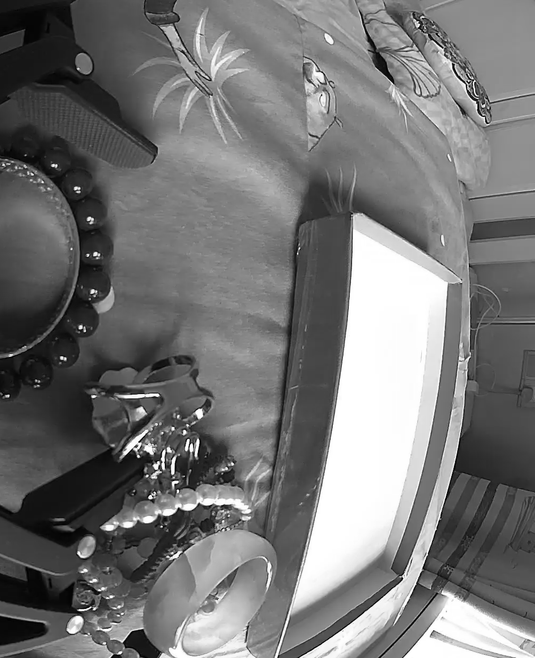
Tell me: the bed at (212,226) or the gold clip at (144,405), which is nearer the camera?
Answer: gold clip
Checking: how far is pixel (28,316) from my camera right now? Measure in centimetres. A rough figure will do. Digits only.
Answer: 9
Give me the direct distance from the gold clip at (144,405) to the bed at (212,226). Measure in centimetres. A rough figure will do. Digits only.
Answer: 7
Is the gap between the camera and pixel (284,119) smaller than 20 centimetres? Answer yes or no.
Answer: Yes
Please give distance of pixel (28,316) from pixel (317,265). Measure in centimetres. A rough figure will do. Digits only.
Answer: 12
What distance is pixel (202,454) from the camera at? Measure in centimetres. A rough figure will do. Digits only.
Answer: 12
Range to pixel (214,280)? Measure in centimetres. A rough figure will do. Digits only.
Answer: 13
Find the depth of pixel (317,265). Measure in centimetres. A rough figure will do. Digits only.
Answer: 14
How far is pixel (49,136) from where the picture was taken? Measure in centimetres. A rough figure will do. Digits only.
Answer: 8
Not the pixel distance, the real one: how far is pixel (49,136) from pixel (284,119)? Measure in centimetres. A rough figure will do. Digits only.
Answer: 12
